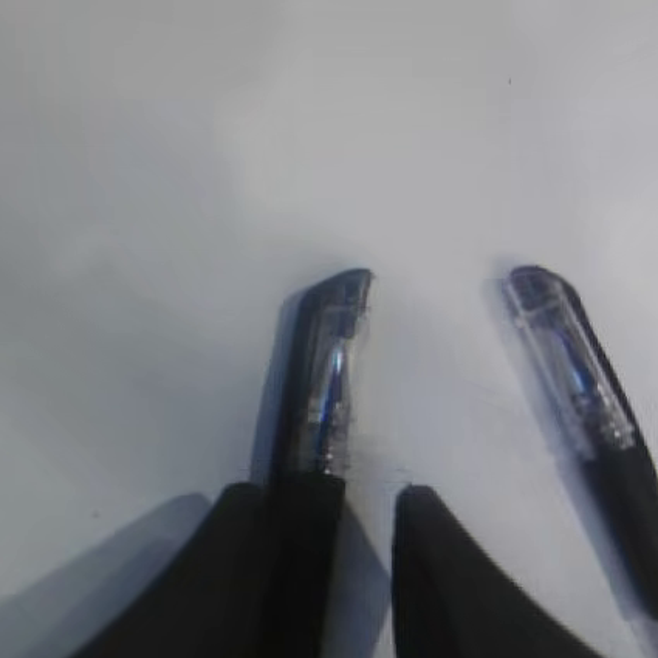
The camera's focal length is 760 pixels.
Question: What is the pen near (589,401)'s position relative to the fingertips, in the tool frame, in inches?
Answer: 1.9 to the right, 0.5 up, 1.1 forward

